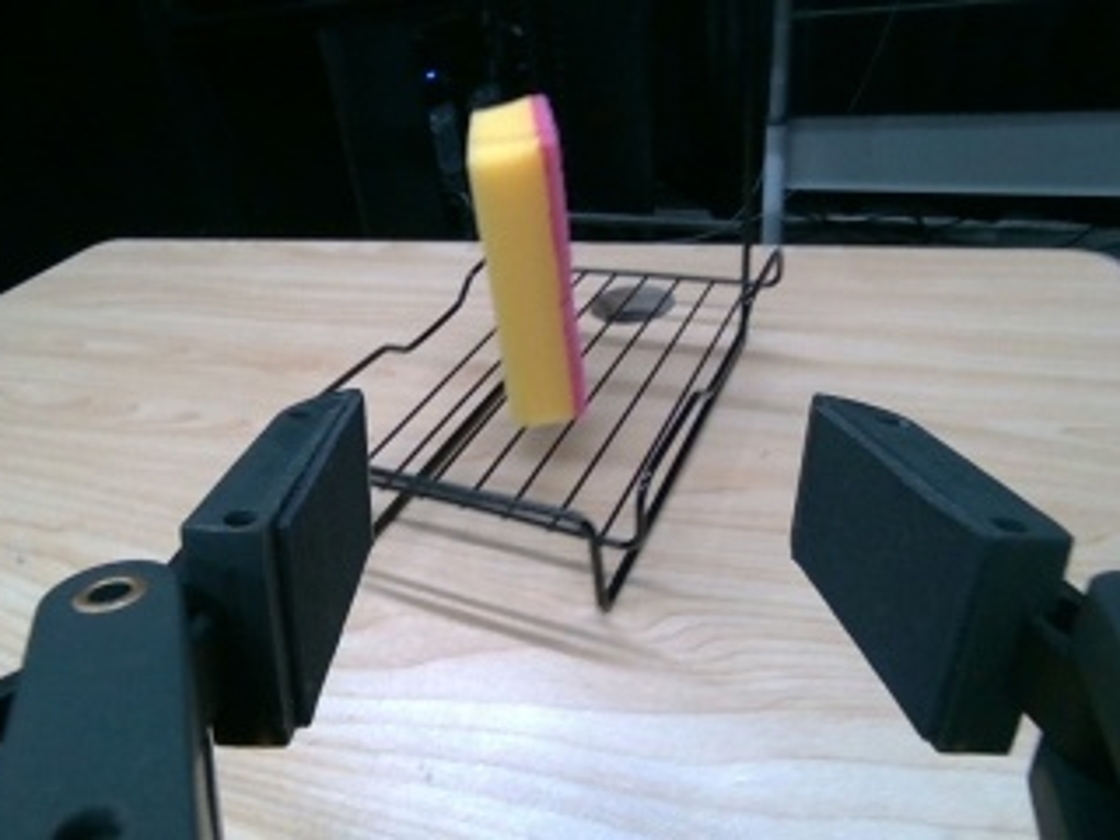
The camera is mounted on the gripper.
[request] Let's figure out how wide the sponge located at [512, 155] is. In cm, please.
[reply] approximately 2.8 centimetres
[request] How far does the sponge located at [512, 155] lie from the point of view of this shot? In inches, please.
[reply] approximately 9.7 inches
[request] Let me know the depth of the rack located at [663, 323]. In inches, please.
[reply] approximately 16.9 inches
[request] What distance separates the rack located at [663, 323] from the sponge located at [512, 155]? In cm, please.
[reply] approximately 20.3 centimetres
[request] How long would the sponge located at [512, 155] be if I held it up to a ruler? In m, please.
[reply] approximately 0.121 metres
